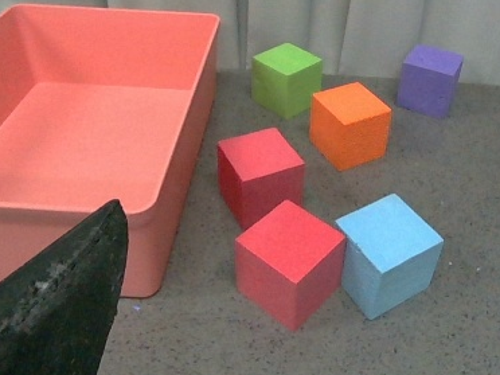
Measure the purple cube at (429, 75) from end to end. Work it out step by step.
True span ≈ 8.0 cm
Opposite edges: (420, 111), (436, 49)
Span in pixels = √((436 - 420)² + (111 - 49)²) = 64 px
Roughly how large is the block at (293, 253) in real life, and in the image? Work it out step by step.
True span ≈ 8.0 cm
Opposite edges: (256, 302), (320, 219)
Span in pixels = √((320 - 256)² + (302 - 219)²) = 105 px
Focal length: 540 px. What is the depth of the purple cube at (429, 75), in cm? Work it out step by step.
Distance from the camera = focal length × true span / span in pixels = 540 × 8.0 / 64 = 67.5 cm
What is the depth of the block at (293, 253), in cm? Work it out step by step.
Distance from the camera = focal length × true span / span in pixels = 540 × 8.0 / 105 = 41.1 cm
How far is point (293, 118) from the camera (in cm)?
64.1
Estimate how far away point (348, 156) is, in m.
0.56
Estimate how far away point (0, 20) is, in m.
0.59
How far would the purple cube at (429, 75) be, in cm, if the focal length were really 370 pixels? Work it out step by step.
Distance from the camera = focal length × true span / span in pixels = 370 × 8.0 / 64 = 46.2 cm
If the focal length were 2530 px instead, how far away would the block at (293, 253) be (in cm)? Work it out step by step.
Distance from the camera = focal length × true span / span in pixels = 2530 × 8.0 / 105 = 192.8 cm
